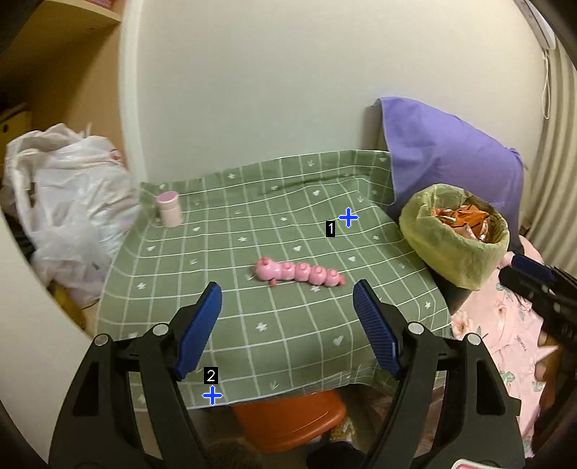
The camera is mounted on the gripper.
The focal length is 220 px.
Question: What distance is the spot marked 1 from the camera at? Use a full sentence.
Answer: Relative to the camera, the spot marked 1 sits at a depth of 49.0 cm.

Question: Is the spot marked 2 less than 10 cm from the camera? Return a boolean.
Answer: False

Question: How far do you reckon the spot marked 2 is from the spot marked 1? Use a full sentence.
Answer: The segment joining the spot marked 2 and the spot marked 1 has a length of 43.8 cm.

